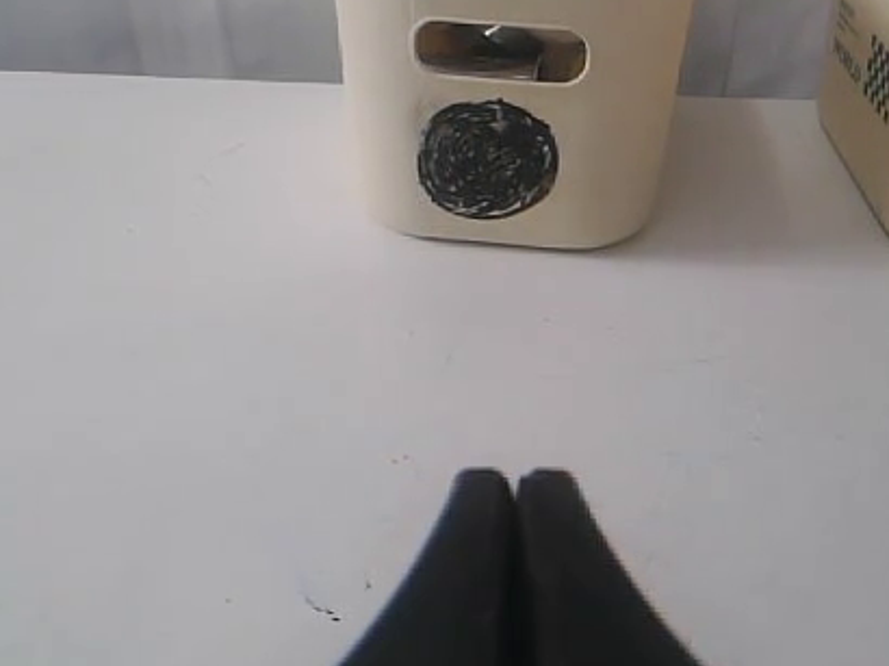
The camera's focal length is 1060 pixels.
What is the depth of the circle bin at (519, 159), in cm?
48.9
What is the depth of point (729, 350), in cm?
47.1
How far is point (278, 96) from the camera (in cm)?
69.7
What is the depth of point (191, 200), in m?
0.57
